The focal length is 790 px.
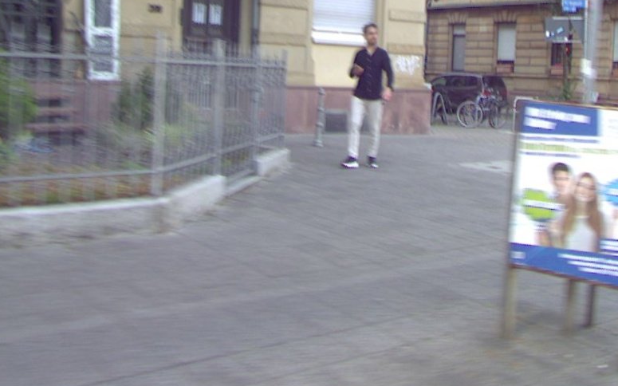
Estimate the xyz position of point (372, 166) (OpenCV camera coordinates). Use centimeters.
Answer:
(79, -33, 1000)

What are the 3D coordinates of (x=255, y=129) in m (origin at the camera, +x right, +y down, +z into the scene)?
(-0.60, -0.67, 8.62)

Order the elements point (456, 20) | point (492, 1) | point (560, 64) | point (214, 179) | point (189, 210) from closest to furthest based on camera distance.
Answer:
point (189, 210), point (214, 179), point (560, 64), point (492, 1), point (456, 20)

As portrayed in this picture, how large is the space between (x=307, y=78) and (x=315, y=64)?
433mm

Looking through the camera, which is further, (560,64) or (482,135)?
(560,64)

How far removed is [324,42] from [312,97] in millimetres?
1125

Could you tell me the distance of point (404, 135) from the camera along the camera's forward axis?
14.2 m

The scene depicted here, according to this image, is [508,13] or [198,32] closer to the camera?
[198,32]

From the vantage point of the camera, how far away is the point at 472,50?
36266 mm

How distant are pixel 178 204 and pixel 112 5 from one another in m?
6.38

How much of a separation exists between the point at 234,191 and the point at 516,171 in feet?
12.4

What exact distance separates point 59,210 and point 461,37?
33.7 metres

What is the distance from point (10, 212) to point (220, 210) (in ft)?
6.39

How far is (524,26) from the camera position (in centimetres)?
3395

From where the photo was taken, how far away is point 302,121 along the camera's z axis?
1388 centimetres

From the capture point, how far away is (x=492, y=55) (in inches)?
1393

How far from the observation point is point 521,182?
4.29m

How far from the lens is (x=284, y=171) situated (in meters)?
8.99

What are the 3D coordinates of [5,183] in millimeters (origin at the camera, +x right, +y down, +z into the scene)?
(-2205, -66, 5697)

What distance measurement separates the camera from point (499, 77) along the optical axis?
31270 millimetres

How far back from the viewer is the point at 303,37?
13840 millimetres

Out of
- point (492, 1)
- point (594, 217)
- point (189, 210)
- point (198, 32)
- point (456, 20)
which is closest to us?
point (189, 210)

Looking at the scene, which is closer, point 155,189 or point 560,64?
point 155,189
